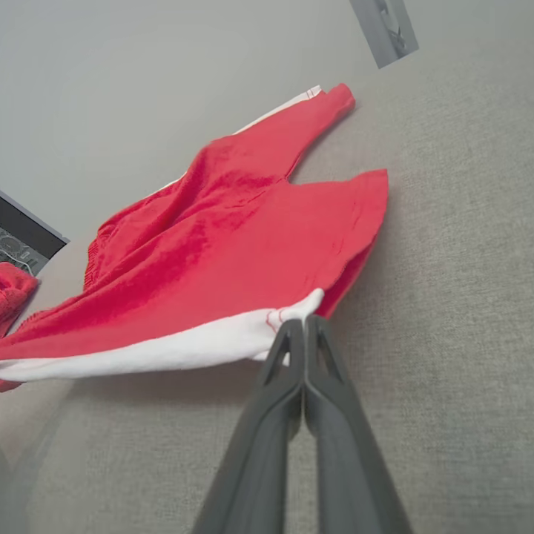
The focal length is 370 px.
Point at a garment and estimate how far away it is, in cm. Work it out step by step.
Position in the image: (228, 256)
Opposite edges: (19, 381), (348, 181)
Size in the image = √((348 - 19)² + (381 - 181)²) = 385 px
Physical size ≈ 25.9 cm
Distance = focal length × physical size / size in the image = 370 × 25.9 / 385 = 24.9 cm
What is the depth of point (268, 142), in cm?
32.7
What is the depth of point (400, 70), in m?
0.325
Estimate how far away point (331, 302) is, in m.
0.171
